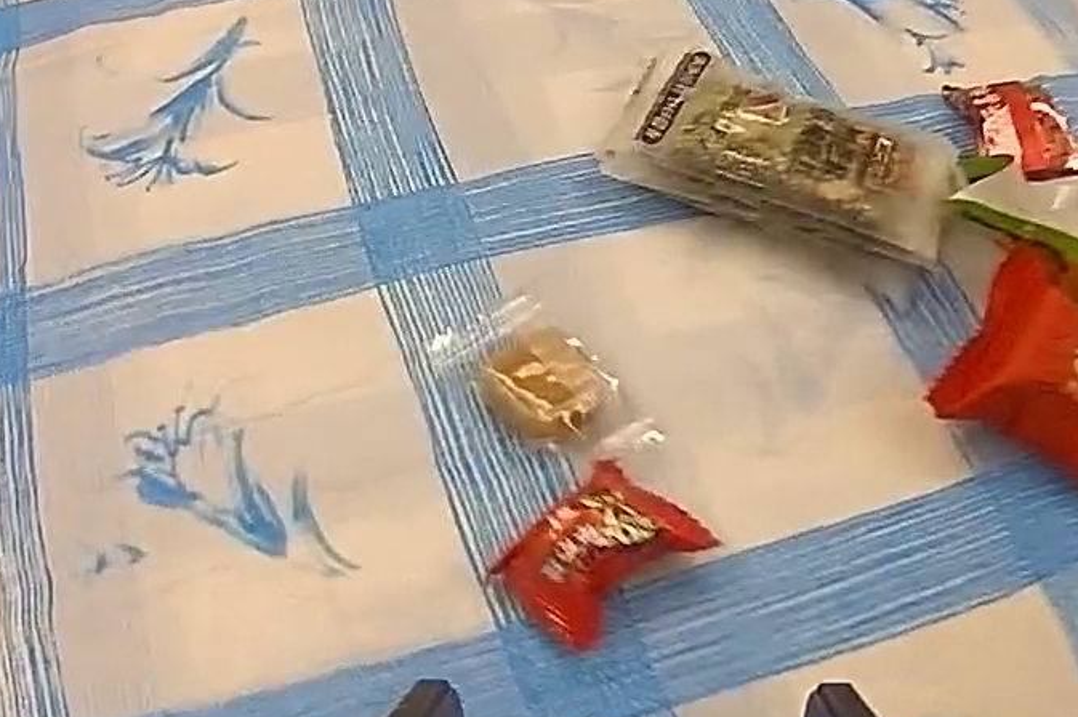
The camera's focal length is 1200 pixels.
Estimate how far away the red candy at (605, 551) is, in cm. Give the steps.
Real size ≈ 3.4 cm
Edges: (532, 617), (663, 499)
Apparent size = √((663 − 532)² + (617 − 499)²) = 176 px
Depth = focal length × real size / apparent size = 1200 × 3.4 / 176 = 23.2 cm
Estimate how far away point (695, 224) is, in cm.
29.6
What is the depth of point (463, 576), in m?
0.24
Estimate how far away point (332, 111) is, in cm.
30.5
